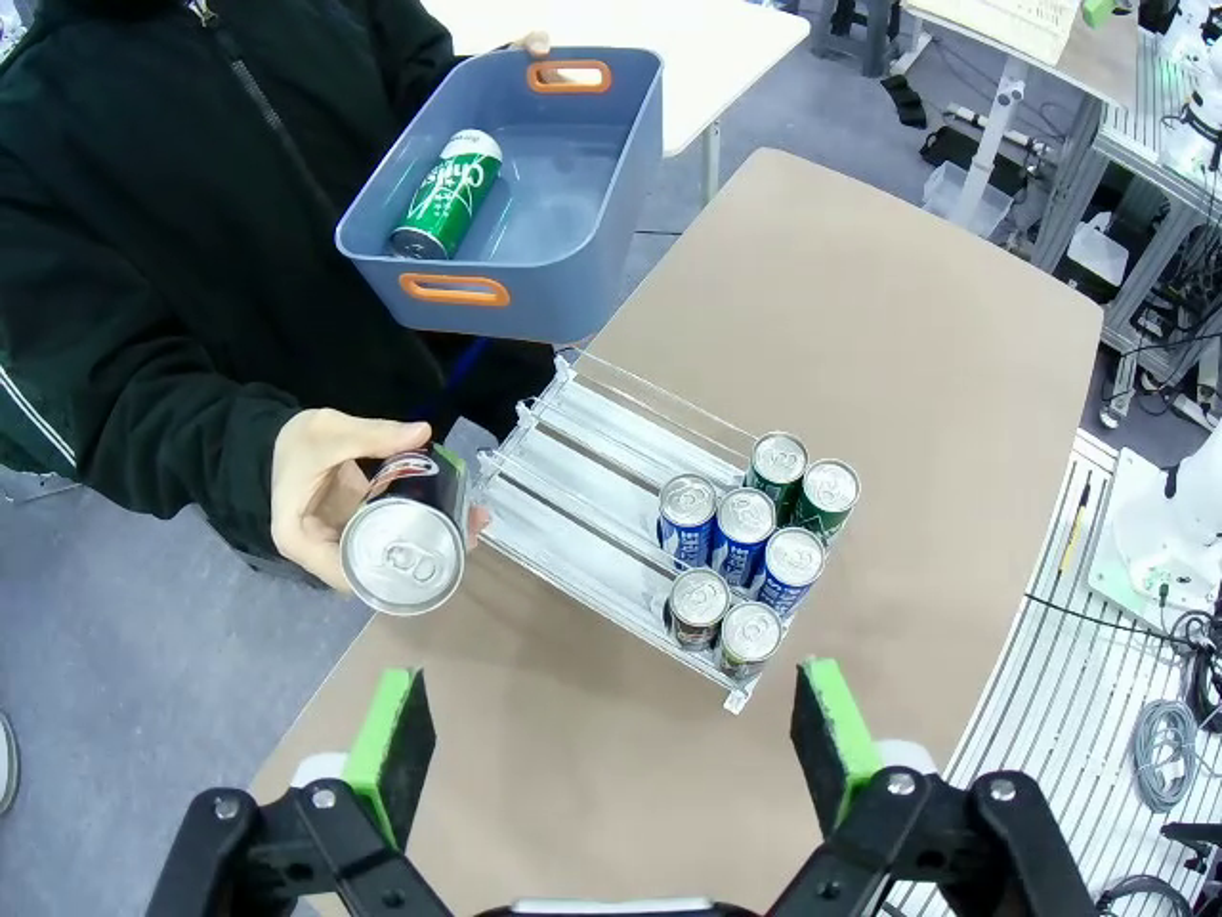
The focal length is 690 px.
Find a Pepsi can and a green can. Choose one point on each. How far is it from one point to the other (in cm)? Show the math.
Pepsi can: pixel (749, 511), depth ≈ 58.1 cm
Green can: pixel (829, 495), depth ≈ 58.0 cm
Difference in the image plane ≈ 7.3 cm
Depth difference = 58.1 - 58.0 = 0.1 cm
Total distance = sqrt(difference in the image plane^2 + depth difference^2) = sqrt(7.3^2 + 0.1^2) = 7.3 cm
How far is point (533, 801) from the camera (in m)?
0.614
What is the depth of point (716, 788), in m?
0.608
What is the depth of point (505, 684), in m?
0.668
